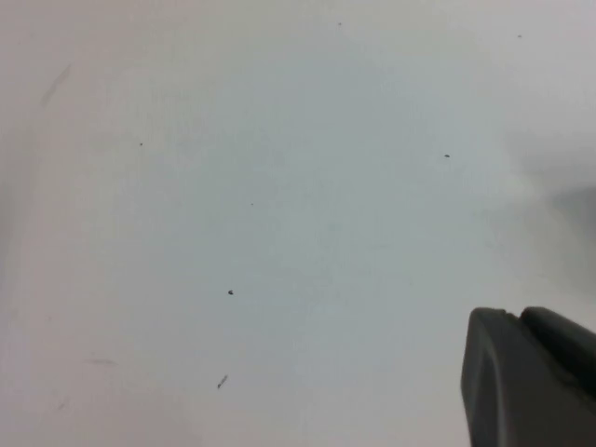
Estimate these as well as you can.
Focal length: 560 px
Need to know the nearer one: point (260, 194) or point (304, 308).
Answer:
Between point (304, 308) and point (260, 194), the nearer to the camera turns out to be point (304, 308).
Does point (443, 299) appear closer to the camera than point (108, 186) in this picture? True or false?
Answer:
True.
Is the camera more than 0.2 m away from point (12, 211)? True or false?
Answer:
True.
